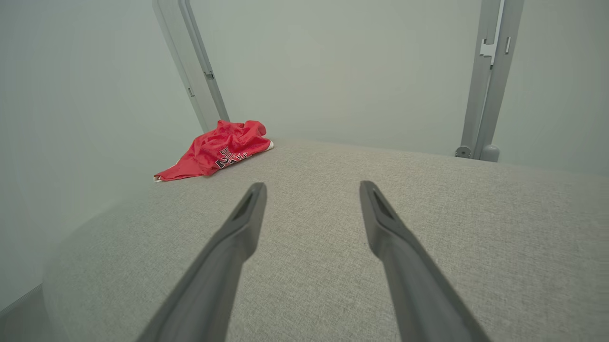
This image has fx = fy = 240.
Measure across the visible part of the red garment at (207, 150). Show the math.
Physical span ≈ 23.9 cm
Opposite edges: (173, 165), (264, 126)
Span in pixels = sqrt((264 - 173)^2 + (165 - 126)^2) = 99 px
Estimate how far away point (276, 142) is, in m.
0.562
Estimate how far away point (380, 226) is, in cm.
8.3
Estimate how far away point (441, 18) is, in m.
0.527
